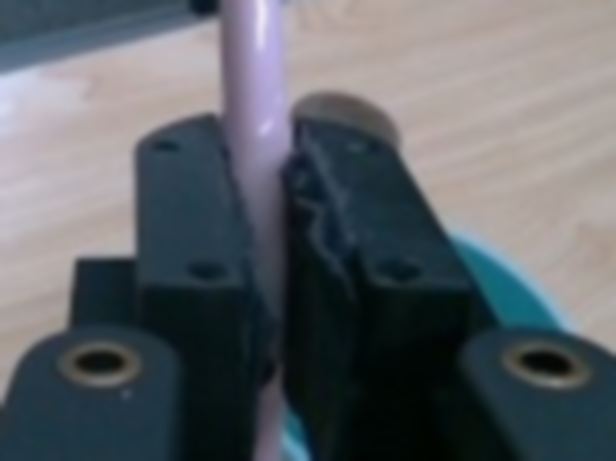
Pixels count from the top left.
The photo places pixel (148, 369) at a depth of 7 cm.
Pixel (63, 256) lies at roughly 37 cm from the camera.
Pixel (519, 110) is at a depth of 51 cm.
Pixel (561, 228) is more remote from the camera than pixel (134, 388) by 38 cm.
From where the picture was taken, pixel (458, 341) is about 8 cm away.
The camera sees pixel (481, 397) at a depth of 7 cm.
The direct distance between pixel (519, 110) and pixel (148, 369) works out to 45 cm.
